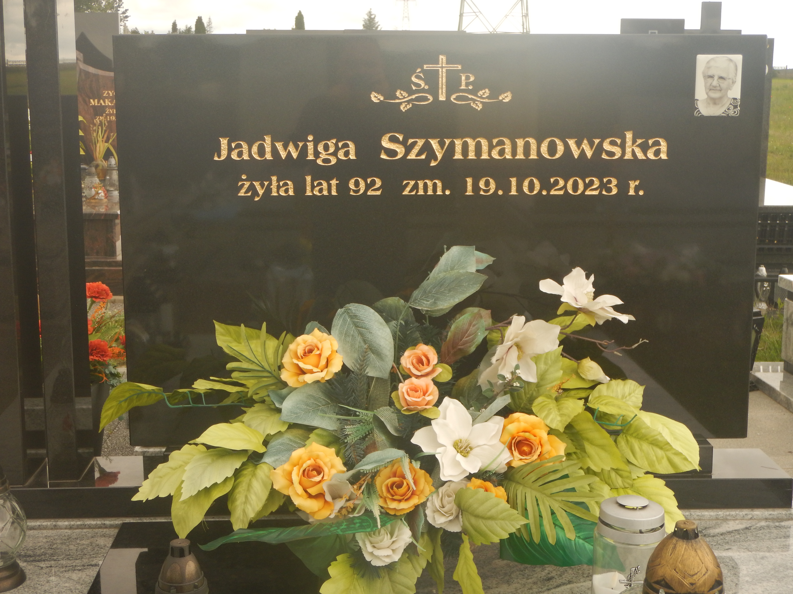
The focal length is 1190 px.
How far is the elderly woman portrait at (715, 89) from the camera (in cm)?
225.8
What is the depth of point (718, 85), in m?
2.25
